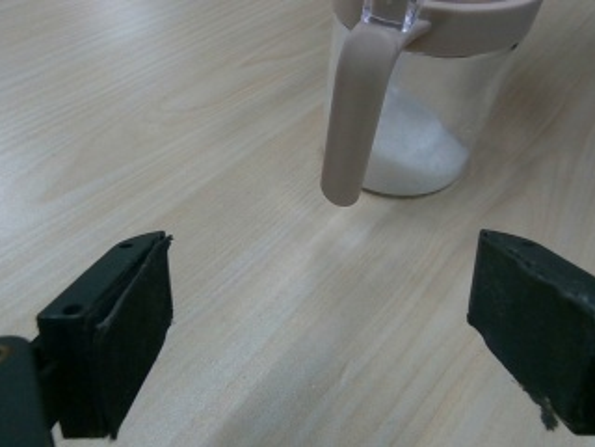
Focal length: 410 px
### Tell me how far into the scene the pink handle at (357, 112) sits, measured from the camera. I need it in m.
0.138

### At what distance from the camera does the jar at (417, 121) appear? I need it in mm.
171

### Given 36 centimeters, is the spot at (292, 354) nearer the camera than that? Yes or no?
yes

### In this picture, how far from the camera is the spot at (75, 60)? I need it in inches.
11.1

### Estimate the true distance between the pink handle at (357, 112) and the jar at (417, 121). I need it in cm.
4.5

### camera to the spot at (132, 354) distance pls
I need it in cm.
7.6

